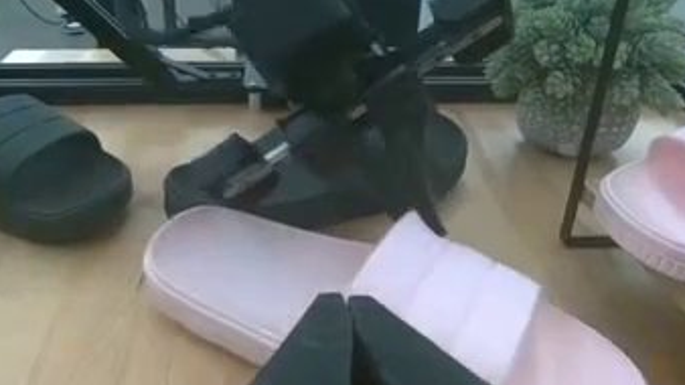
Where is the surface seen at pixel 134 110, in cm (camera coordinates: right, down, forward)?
(-19.8, -7.8, 61.9)

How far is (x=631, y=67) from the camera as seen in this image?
19.29 inches

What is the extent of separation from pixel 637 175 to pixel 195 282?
24.2 cm

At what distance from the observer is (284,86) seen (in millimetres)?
325

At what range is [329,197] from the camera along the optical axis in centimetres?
43.6

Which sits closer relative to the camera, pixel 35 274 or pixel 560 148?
pixel 35 274

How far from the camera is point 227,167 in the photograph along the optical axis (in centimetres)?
35.5

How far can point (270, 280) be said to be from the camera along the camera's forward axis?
1.155 ft

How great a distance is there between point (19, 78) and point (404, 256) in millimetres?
498

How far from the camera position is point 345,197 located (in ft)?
1.45

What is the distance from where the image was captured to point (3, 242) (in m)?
0.41

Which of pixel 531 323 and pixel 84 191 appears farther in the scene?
pixel 84 191

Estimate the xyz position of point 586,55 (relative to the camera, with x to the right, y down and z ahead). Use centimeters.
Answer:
(16.9, -9.5, 48.2)

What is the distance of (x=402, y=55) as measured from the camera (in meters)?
0.34

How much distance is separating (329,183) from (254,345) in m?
0.16

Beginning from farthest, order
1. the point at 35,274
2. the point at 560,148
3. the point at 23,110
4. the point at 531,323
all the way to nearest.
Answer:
the point at 560,148 → the point at 23,110 → the point at 35,274 → the point at 531,323

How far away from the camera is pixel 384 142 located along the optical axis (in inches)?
13.54

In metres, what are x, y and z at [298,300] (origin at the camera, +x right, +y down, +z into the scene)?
(-0.023, 0.056, 0.340)

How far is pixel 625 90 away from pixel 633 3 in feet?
0.21

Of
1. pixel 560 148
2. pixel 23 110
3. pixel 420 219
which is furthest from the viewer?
pixel 560 148

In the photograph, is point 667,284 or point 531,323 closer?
point 531,323

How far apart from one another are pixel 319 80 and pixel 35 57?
48.3 centimetres

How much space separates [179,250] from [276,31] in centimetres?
13.1
